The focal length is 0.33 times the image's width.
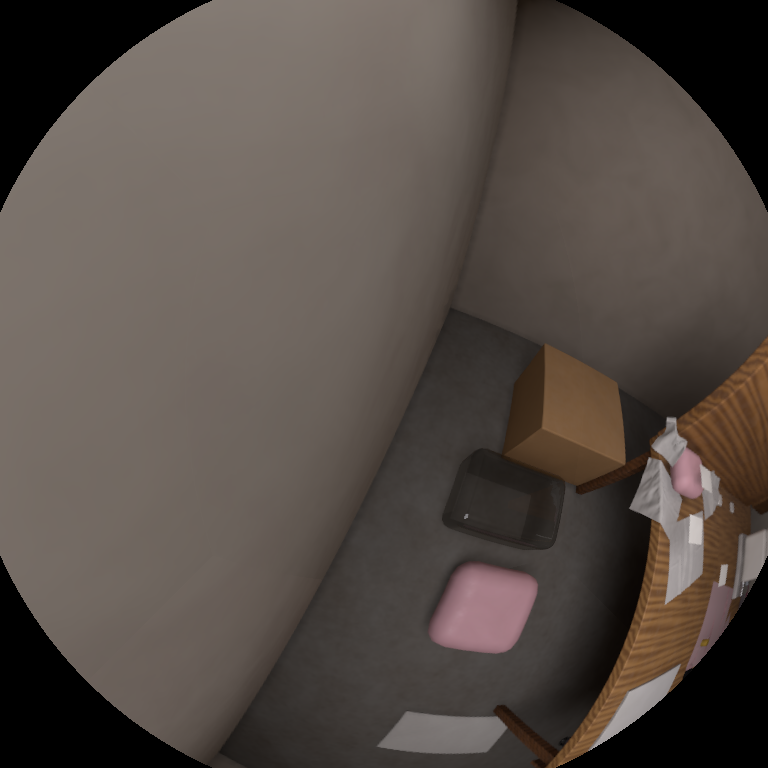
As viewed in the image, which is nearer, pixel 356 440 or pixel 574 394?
pixel 356 440

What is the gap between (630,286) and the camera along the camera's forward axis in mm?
1095

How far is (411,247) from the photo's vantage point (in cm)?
32.4

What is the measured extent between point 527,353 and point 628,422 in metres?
1.254

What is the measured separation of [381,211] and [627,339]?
2.343 meters

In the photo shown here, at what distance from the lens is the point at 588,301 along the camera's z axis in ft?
4.563

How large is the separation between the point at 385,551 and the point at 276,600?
2.889ft

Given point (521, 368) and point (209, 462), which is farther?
point (521, 368)

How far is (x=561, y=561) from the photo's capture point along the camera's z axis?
991 millimetres

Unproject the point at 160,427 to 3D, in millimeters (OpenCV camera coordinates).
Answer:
(-95, 19, 77)

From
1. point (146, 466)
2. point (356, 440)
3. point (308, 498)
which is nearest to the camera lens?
point (146, 466)

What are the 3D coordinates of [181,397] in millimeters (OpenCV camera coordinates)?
(-88, 6, 86)

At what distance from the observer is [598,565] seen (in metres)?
0.927

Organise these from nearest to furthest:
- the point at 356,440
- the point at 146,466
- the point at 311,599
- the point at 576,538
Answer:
the point at 146,466 → the point at 356,440 → the point at 311,599 → the point at 576,538

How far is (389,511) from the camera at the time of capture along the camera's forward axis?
1190 mm

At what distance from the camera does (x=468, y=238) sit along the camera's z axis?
1341mm

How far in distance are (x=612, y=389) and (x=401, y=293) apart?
1628 millimetres

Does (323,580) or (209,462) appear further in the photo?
(323,580)

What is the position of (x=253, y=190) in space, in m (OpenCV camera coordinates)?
(-0.055, -0.082, 0.075)

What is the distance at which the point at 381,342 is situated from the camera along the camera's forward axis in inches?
14.84

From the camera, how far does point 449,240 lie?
0.635m

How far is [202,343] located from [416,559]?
1.339 metres

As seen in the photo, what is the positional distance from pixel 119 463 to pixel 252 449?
0.100 metres
